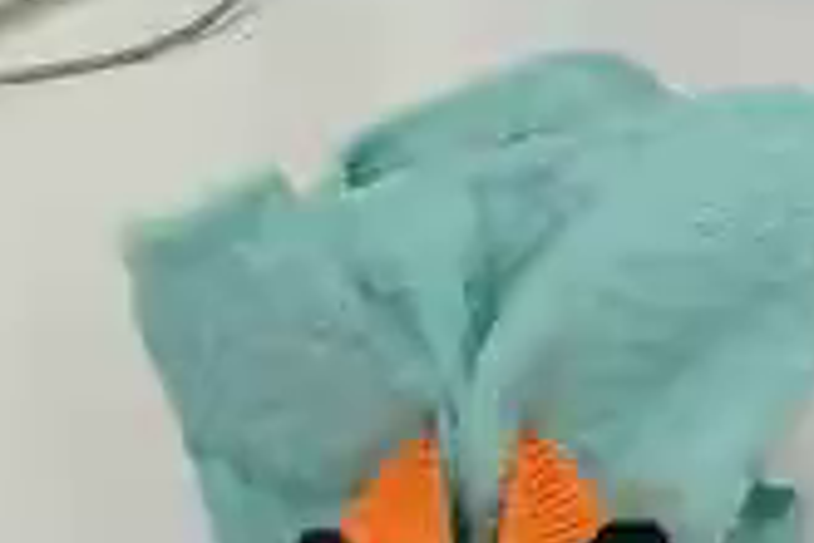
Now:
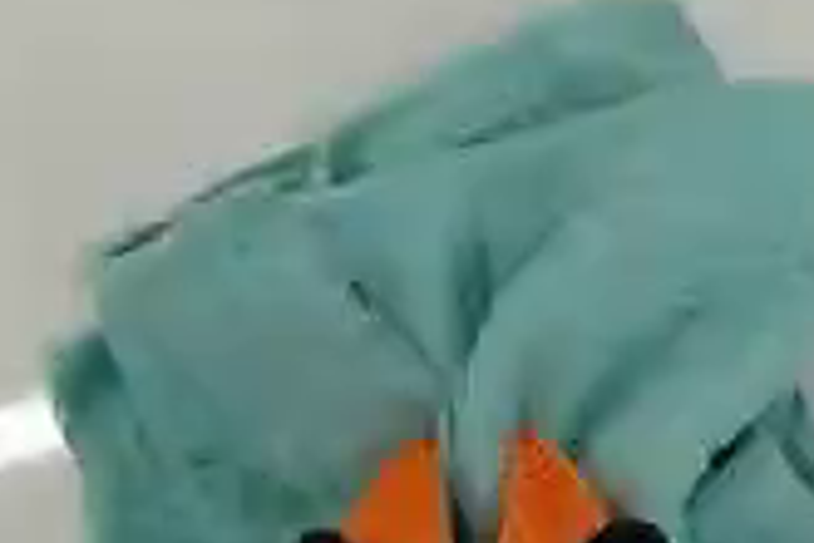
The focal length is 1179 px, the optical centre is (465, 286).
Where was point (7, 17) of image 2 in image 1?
out of view
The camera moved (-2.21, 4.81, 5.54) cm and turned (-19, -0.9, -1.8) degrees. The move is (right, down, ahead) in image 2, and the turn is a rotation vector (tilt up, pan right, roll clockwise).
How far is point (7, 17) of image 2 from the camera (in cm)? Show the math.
Match in image 1: out of view, so can't triangulate
Depth by eye ≈ 26.4 cm
